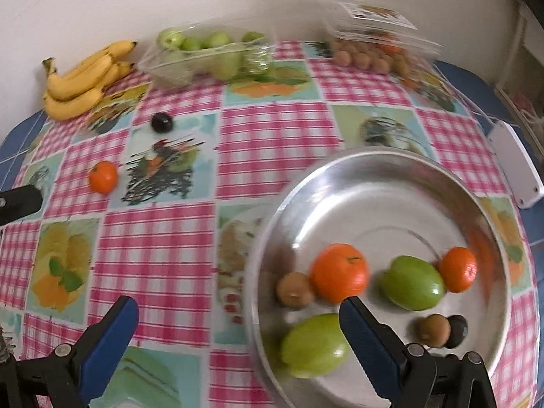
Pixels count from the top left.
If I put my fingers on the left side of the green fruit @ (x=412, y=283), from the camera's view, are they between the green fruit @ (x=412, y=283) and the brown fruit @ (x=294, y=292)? yes
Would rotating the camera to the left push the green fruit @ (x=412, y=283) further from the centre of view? yes
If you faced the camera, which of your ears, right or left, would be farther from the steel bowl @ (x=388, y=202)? right
